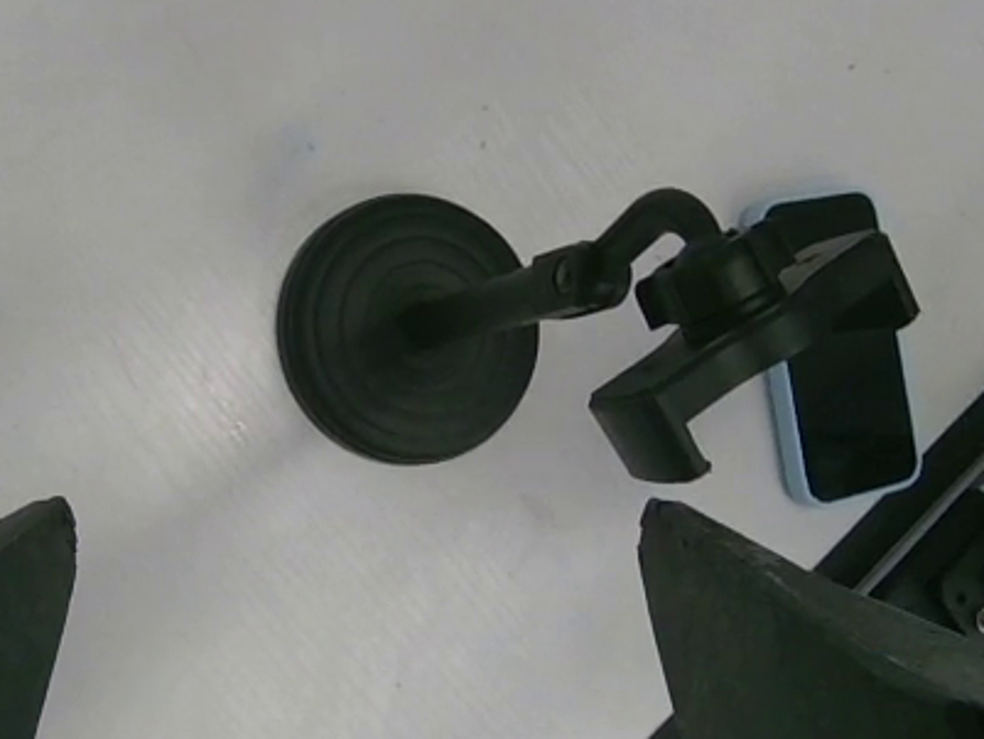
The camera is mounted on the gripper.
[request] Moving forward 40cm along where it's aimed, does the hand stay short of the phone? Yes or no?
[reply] no
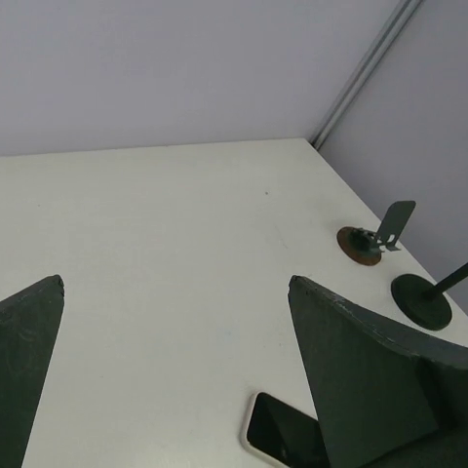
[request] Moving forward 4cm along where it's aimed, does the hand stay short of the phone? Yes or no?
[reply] no
